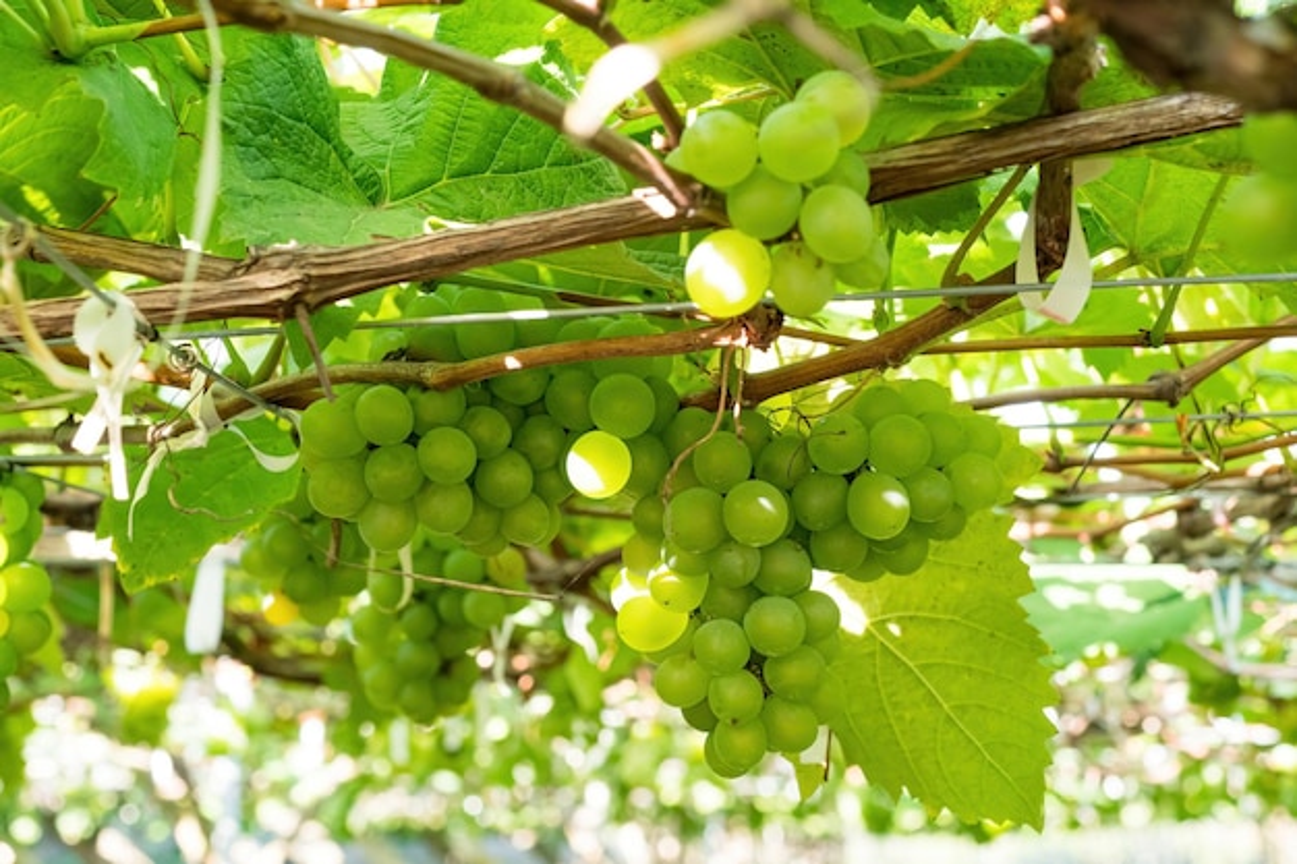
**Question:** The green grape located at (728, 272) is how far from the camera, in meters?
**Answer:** roughly 0.550 m

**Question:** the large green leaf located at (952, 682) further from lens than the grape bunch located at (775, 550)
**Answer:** yes

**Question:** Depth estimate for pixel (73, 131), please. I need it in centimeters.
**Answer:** roughly 78.2 cm

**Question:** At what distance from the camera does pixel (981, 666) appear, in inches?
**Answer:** roughly 30.0 in

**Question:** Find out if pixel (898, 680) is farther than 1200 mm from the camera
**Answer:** no

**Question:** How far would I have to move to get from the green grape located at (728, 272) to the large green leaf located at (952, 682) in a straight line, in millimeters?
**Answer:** roughly 272 mm

